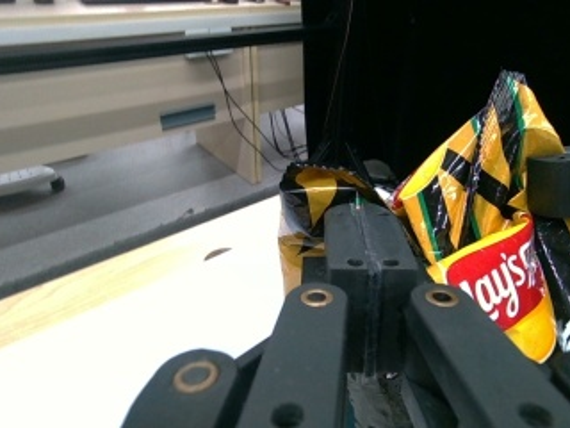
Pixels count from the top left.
direct distance the chip bag at (483, 223)–pixel (433, 86): 1.28m
spatial distance pixel (383, 20) to pixel (268, 49): 0.46m
the chip bag at (483, 223) depth from viewpoint: 0.16m
more distant: pixel (268, 49) or pixel (59, 127): pixel (268, 49)
